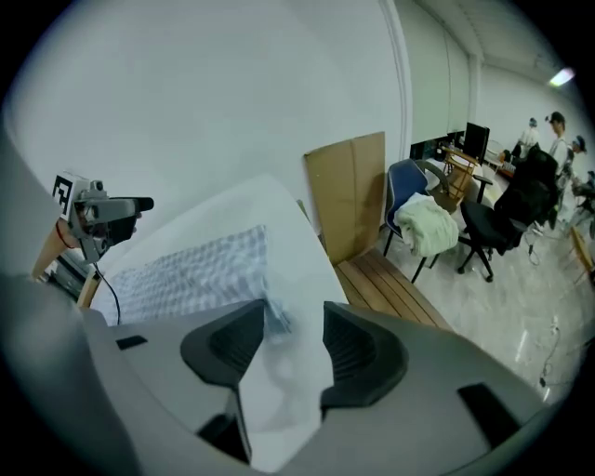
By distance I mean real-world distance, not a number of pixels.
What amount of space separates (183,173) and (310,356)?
2.281ft

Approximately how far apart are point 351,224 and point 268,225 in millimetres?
929

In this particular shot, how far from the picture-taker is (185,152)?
425 mm

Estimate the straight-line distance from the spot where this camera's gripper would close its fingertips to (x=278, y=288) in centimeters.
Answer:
4.4

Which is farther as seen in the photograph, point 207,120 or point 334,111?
point 334,111

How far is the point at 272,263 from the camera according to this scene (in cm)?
16.5

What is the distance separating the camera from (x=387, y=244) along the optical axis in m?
1.07

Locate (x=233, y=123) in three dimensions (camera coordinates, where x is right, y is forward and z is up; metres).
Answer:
(-0.240, 0.444, 0.438)

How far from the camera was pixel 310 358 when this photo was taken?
0.307ft

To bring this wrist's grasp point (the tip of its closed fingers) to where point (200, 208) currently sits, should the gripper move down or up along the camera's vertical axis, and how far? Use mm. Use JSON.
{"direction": "up", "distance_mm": 139}

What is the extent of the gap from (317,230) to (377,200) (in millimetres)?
566

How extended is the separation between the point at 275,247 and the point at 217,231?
16.3 centimetres

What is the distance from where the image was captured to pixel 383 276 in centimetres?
102.4

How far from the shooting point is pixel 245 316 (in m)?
0.07

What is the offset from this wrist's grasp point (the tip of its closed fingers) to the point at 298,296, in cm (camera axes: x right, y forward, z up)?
(1.1, 3.0, -1.0)

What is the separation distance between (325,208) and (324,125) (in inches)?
18.39

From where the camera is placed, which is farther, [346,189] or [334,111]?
[346,189]

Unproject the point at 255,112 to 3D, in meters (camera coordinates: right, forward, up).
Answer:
(-0.158, 0.448, 0.490)

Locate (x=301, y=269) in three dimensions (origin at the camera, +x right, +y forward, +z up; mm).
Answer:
(8, 158, -40)

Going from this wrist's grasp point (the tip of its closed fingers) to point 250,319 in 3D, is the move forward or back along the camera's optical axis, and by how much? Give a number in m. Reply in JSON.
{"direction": "back", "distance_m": 0.032}

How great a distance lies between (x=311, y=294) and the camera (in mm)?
134

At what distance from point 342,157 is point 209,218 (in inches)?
28.13

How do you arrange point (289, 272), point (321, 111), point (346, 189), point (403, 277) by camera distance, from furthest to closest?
point (403, 277)
point (346, 189)
point (321, 111)
point (289, 272)

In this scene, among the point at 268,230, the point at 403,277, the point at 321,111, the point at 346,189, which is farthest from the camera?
the point at 403,277

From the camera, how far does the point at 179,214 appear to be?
1.782 feet

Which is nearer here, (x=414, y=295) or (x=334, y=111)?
(x=334, y=111)

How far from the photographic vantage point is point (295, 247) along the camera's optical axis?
184mm
